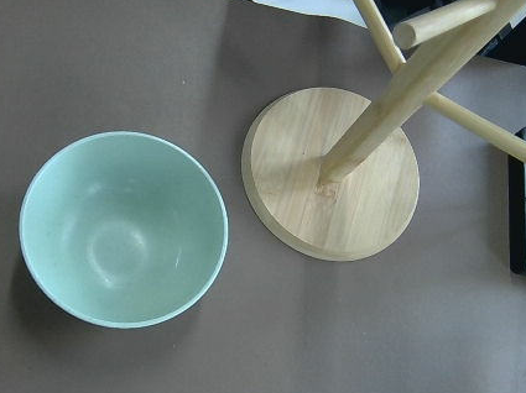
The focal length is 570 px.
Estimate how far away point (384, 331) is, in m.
0.441
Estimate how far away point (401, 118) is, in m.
0.357
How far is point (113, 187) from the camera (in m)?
0.410
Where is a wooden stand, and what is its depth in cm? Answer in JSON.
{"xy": [328, 157], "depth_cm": 44.3}
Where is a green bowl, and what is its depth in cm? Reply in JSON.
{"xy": [124, 219], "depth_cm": 41.6}
